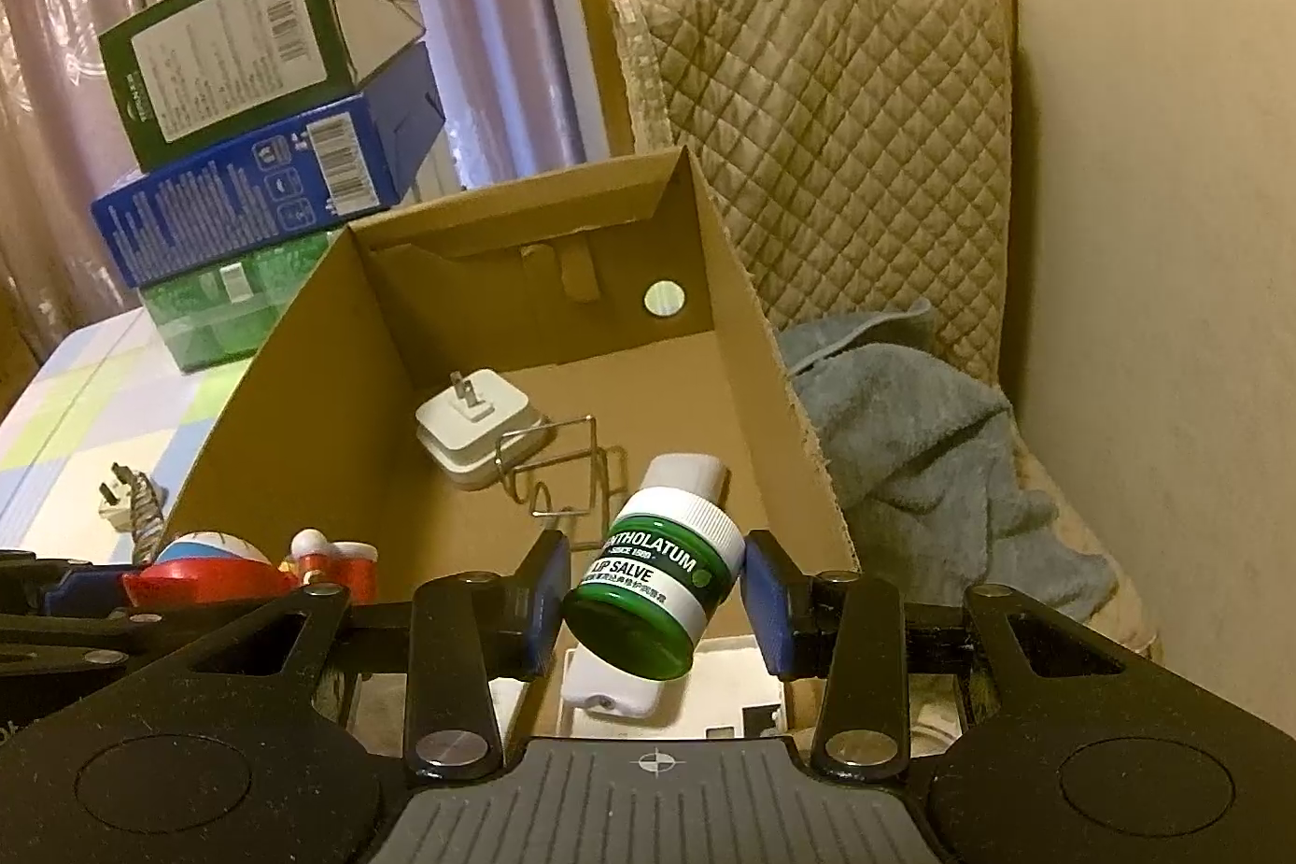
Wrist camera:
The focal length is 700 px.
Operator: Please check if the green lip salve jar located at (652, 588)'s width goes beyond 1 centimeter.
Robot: Yes.
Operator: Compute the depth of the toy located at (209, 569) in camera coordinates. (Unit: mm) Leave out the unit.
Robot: 133
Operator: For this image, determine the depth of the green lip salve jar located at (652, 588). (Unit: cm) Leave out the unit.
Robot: 12.1
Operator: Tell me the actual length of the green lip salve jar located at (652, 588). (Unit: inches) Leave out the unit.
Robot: 1.5
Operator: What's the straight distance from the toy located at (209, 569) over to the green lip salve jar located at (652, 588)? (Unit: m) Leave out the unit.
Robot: 0.103
